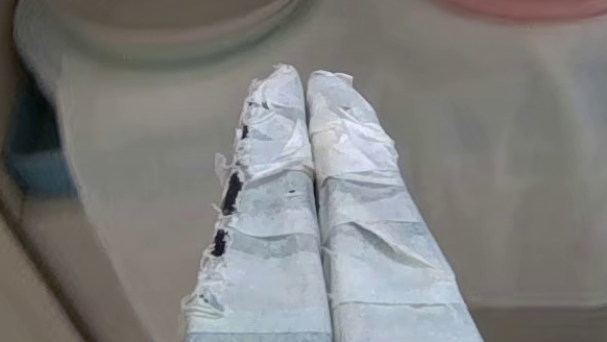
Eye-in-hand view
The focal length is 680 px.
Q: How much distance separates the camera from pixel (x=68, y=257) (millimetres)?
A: 486
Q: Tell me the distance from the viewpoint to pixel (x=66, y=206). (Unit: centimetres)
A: 46.0
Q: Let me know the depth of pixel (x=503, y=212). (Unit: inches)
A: 19.1
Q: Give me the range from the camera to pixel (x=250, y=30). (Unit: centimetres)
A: 44.1
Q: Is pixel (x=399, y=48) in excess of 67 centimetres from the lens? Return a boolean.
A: False
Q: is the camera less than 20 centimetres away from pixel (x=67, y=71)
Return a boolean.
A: False
